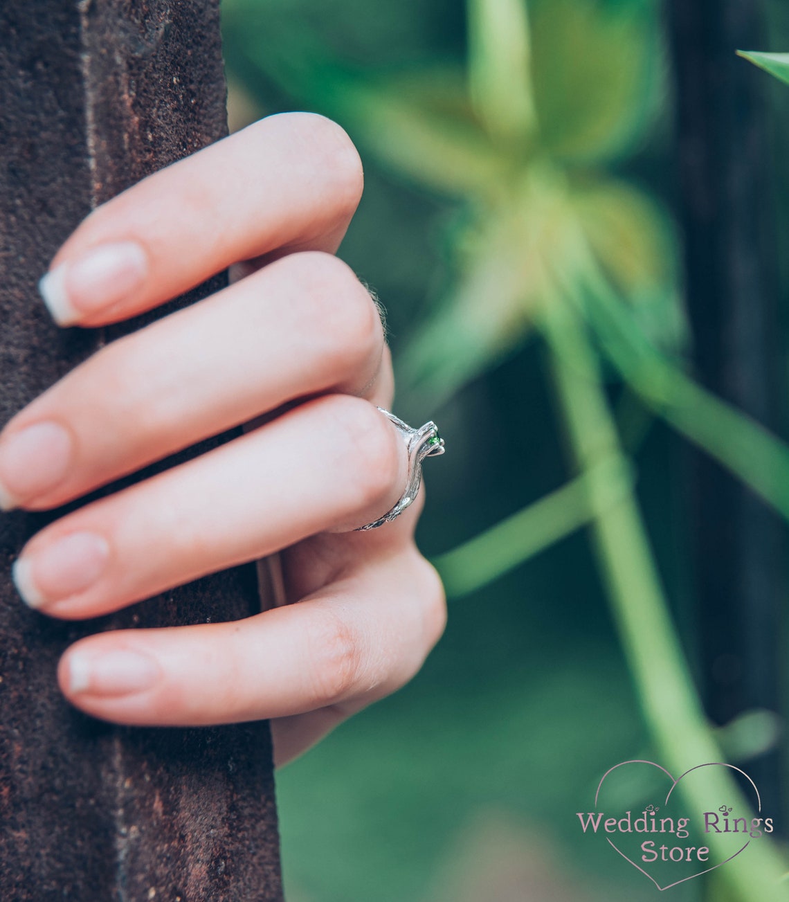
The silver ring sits 6.5 inches from the camera.
